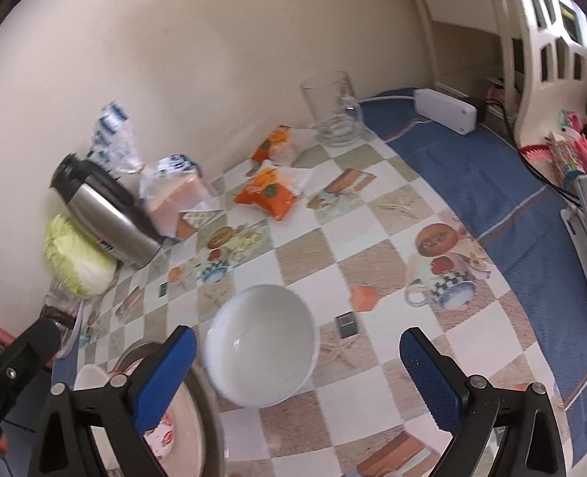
What distance is point (392,406) from the camera at (mm)? Number only.
Answer:
170
Point (250,310) — depth (mm)? Number only.
Answer:
243
Roughly how much farther back than point (448,320) is point (138,333) (mm)? Number only.
Answer:
155
Depth reading at point (230,111) (mm)? Number only.
Answer:
438
In this picture, how far from the camera is point (279,313) (mm)? Number only.
Answer:
237
